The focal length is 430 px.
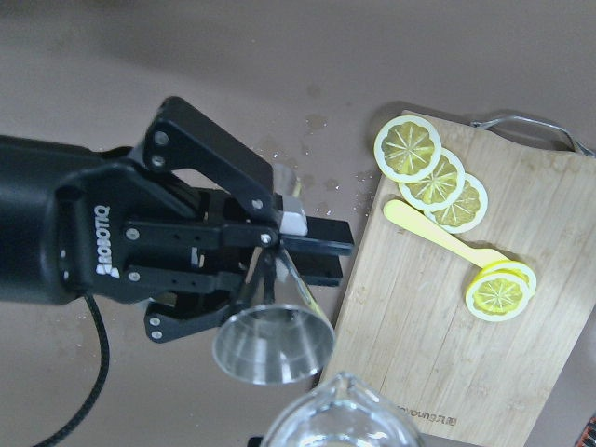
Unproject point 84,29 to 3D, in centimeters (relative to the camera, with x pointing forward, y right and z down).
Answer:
(38.4, -19.2, -17.2)

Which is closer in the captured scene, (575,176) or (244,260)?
(244,260)

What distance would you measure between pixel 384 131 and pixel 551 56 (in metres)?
0.159

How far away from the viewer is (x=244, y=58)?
0.386 m

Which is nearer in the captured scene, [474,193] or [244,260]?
[244,260]

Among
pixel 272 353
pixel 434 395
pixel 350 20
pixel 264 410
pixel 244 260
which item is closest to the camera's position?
pixel 272 353

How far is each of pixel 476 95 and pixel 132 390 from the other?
48.0 centimetres

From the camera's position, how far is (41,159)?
0.589ft

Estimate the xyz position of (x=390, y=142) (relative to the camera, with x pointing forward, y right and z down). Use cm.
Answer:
(38.1, 8.1, -7.0)

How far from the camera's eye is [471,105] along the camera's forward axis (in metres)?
0.389

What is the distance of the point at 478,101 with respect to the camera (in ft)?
1.270

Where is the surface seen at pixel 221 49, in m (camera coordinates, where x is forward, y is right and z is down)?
(0.384, -0.070, -0.154)

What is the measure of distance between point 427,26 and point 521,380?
0.368m

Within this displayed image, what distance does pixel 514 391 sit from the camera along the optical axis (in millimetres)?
459

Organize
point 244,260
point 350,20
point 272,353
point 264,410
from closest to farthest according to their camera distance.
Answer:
point 272,353, point 244,260, point 350,20, point 264,410

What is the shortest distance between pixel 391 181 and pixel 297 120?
4.07 inches

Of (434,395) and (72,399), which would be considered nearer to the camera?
(434,395)

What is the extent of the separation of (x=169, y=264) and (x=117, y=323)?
12.25 inches

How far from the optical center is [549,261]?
412mm

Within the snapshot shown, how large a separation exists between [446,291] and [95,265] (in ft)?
1.093

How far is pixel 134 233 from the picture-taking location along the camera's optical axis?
19.1 centimetres

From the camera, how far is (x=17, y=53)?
0.392 meters

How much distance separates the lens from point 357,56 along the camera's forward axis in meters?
0.381
